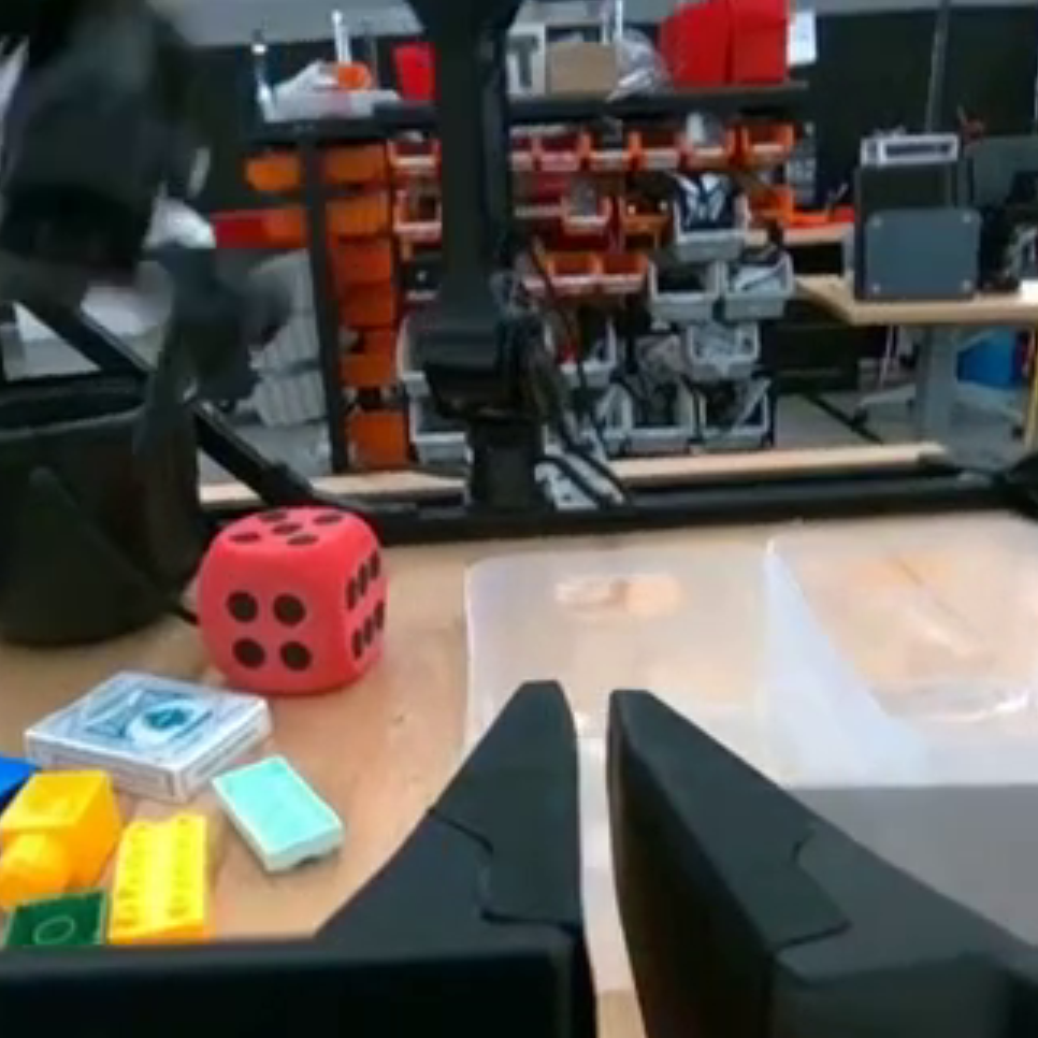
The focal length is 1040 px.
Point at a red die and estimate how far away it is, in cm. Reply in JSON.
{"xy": [294, 594], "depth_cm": 51.2}
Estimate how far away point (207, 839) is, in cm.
42.3
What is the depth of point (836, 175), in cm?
483.0
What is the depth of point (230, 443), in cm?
70.6
